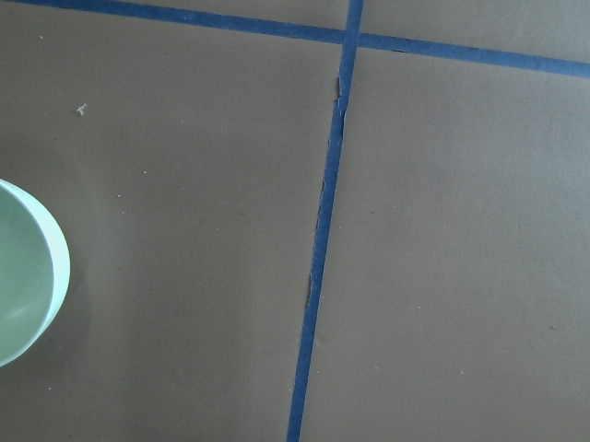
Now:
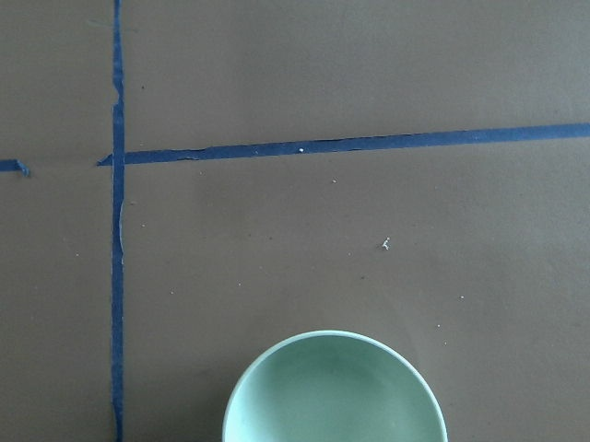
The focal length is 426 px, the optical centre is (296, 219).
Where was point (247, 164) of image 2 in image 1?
out of view
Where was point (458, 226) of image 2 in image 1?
[152, 104]
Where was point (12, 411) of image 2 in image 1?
out of view
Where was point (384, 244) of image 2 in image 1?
[80, 109]
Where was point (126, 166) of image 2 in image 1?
out of view
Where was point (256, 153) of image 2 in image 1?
out of view
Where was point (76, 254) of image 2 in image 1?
out of view
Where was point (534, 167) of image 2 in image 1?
[233, 58]
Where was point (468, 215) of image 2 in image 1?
[164, 95]
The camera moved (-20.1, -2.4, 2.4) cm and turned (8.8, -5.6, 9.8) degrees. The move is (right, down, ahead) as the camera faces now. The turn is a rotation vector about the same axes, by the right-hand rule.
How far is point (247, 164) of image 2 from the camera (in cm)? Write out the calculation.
Match in image 1: out of view, so can't triangulate
Estimated depth ≈ 33.1 cm
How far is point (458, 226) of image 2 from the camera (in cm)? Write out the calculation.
Match in image 1: (152, 104)
Lens distortion: small
Corrected for the turn = (152, 104) rotated by (-8.8, 5.6, -9.8) degrees = (189, 195)
Parallax in x = 189 − 458 = -269 px
Pixels from centre = 189 − 296 = -107 px
Depth = (focal length × move right − pixels from centre × move ahead) / parallax = (426 × (-20.1) − (-107) × 2.4) / (-269) = (-8562.6 − (-256.8)) / (-269) = -8305.8 / (-269) = 30.9 cm
